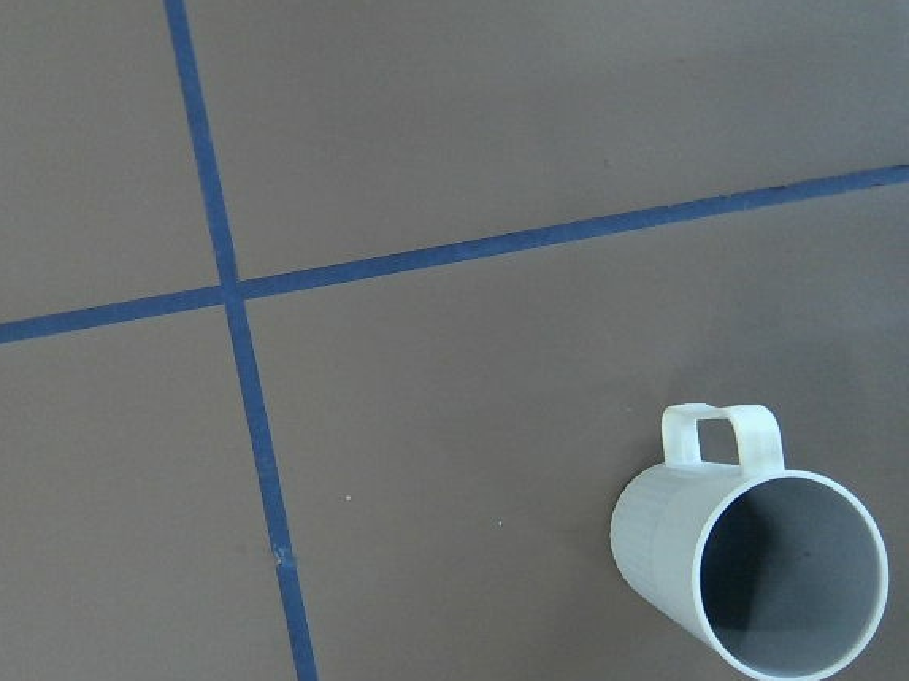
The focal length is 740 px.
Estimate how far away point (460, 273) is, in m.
0.381
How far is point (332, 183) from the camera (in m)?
0.377
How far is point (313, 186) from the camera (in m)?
0.376
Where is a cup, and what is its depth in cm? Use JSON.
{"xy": [759, 554], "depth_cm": 36.8}
